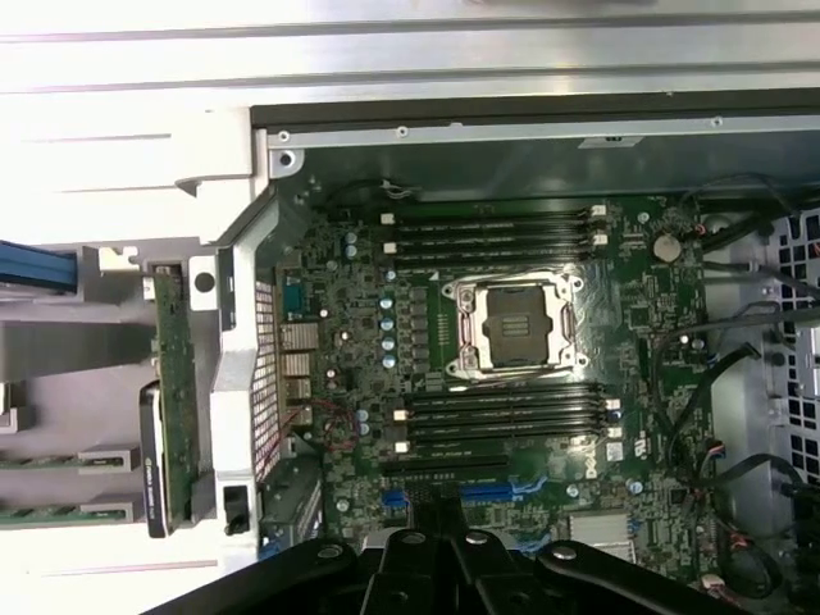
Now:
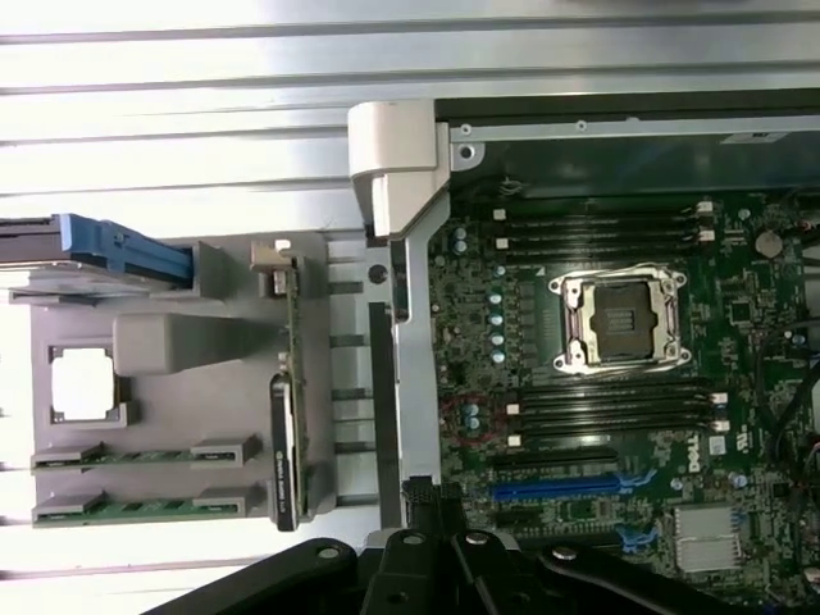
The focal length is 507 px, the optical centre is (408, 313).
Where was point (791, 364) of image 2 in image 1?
[690, 369]
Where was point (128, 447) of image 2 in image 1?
[23, 453]
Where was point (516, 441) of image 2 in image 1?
[404, 447]
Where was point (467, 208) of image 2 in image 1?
[359, 212]
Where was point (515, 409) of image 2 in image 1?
[402, 415]
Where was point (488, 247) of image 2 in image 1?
[380, 252]
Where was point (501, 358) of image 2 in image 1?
[391, 363]
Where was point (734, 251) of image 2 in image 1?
[633, 255]
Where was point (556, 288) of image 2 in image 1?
[450, 293]
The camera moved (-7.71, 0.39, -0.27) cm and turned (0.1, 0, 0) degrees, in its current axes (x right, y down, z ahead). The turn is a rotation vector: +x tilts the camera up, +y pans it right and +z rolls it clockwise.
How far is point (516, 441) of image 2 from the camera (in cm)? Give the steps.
Match in image 1: (404, 447)
Lens distortion: small
With the camera's turn undone = (404, 447) rotated by (-0.1, 0, 0) degrees = (404, 448)
Shift in x = 404 - 516 = -112 px
Pixels from centre = 404 - 408 = -4 px
Depth = (focal length × move right - pixels from centre × move ahead) / shift = (507 × (-7.71) - (-4) × (-0.27)) / (-112) = (-3908.97 - 1.08) / (-112) = -3910.05 / (-112) = 34.9 cm
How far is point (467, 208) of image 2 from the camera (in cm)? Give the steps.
Match in image 1: (359, 212)
Lens distortion: small
With the camera's turn undone = (359, 212) rotated by (-0.1, 0, 0) degrees = (359, 213)
Shift in x = 359 - 467 = -108 px
Pixels from centre = 359 - 408 = -49 px
Depth = (focal length × move right - pixels from centre × move ahead) / shift = (507 × (-7.71) - (-49) × (-0.27)) / (-108) = (-3908.97 - 13.23) / (-108) = -3922.2 / (-108) = 36.3 cm
